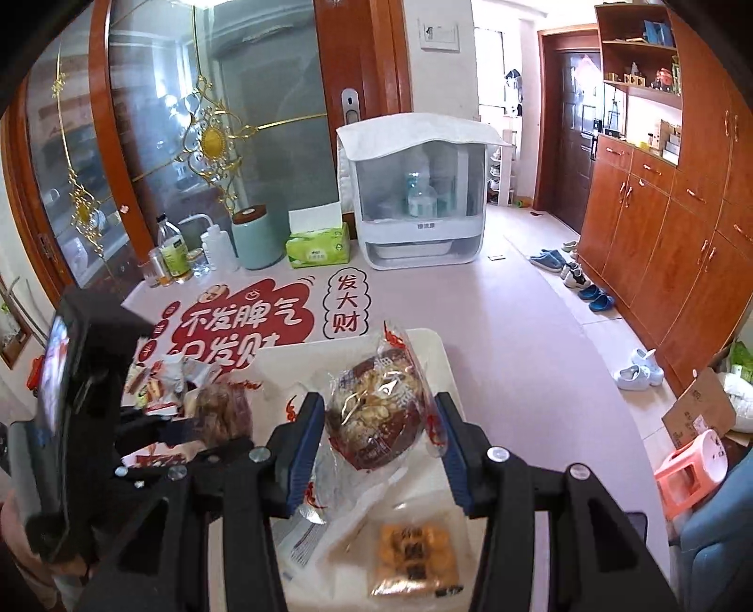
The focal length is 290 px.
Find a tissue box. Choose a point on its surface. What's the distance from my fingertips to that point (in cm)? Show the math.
Where the fingertips would meet: at (379, 403), depth ≈ 12.9 cm
Tissue box: at (317, 247), depth ≈ 58.8 cm
Ahead = object depth - fingertip depth = 58.8 - 12.9 = 45.9 cm
Right of the fingertips ≈ -12.8 cm
Down from the fingertips ≈ -19.9 cm
Total distance = √(ahead² + right² + down²) = √(45.9² + (-12.8)² + (-19.9)²) = 51.6 cm
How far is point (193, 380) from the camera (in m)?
0.38
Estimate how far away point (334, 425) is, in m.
0.11
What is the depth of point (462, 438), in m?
0.09
